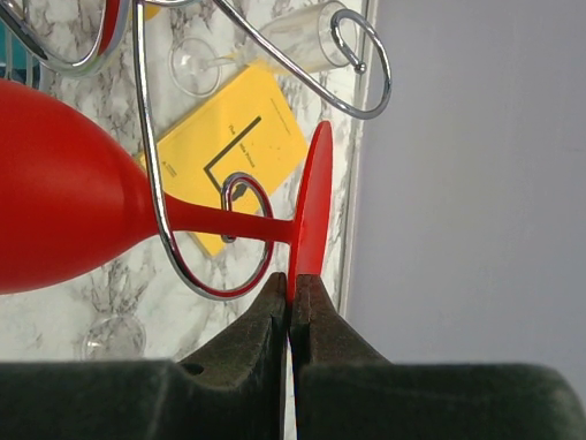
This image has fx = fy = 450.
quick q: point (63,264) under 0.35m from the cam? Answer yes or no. yes
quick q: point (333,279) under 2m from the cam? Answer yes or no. yes
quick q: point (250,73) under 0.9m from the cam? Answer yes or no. yes
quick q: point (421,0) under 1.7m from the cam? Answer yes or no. yes
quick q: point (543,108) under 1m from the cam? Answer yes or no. yes
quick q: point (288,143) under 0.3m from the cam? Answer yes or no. no
